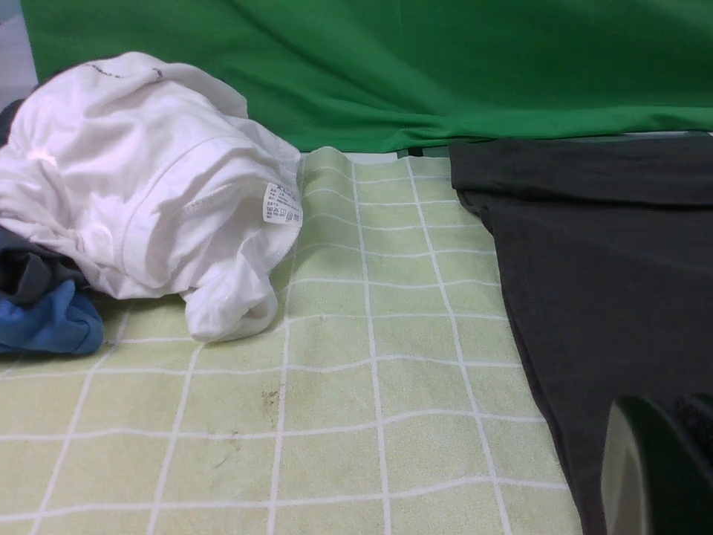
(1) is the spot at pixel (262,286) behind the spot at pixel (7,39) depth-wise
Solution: No
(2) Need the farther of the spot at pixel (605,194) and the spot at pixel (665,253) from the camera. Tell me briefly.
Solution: The spot at pixel (605,194), I'd say.
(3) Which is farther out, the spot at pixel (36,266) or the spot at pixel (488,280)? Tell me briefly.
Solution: The spot at pixel (488,280) is deeper.
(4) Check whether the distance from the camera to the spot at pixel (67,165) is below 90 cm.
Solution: Yes
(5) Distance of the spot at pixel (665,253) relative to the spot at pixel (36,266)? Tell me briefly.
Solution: Looks like 37.8 cm.
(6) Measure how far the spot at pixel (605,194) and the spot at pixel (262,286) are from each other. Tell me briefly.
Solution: That's roughly 28.7 cm.
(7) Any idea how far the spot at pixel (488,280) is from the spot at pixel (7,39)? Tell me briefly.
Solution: That's roughly 79.2 cm.
